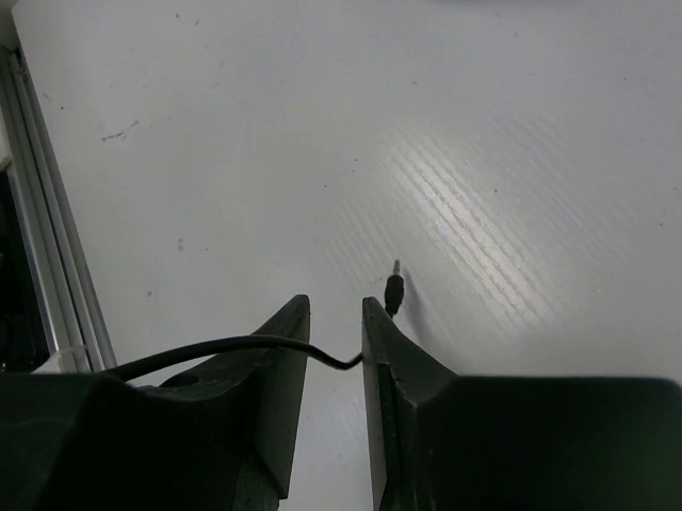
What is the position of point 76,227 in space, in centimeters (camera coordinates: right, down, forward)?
(-21.6, -2.0, 32.6)

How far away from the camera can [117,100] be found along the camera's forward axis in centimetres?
33.6

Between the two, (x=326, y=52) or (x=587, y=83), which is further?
(x=326, y=52)

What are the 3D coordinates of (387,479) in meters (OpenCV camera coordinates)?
(0.006, 0.035, 0.065)

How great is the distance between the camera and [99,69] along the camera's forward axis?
35.6 centimetres

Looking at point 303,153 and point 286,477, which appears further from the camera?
point 303,153

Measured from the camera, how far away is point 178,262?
0.274 m

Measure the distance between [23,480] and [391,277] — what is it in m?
0.185

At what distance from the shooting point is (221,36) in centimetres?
30.1

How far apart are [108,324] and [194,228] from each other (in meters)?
0.096

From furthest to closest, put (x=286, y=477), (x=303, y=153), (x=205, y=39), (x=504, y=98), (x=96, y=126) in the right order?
1. (x=96, y=126)
2. (x=205, y=39)
3. (x=303, y=153)
4. (x=504, y=98)
5. (x=286, y=477)

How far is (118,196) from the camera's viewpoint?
1.024ft

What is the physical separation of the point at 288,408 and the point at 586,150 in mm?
169

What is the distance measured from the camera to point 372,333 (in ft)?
0.347

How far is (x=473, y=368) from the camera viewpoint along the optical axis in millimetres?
188

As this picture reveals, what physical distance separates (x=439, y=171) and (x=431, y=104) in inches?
1.54

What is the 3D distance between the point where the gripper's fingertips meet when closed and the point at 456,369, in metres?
0.076

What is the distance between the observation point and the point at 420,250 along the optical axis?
20.9cm

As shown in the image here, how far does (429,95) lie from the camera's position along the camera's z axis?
22.3 cm

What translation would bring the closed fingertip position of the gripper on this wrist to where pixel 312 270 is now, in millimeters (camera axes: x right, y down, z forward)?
(-15, -9, 82)

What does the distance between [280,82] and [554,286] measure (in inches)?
7.98

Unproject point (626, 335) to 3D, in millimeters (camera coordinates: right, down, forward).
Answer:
(111, 34, 167)

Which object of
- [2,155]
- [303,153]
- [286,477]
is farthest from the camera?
[2,155]

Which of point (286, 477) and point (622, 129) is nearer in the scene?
point (286, 477)

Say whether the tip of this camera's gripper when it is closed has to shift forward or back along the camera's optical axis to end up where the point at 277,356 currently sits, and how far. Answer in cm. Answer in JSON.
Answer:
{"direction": "back", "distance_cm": 5.6}

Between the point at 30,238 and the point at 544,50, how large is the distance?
1.301ft

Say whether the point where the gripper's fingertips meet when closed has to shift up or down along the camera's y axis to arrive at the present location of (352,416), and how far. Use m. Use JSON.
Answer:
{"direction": "down", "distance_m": 0.062}
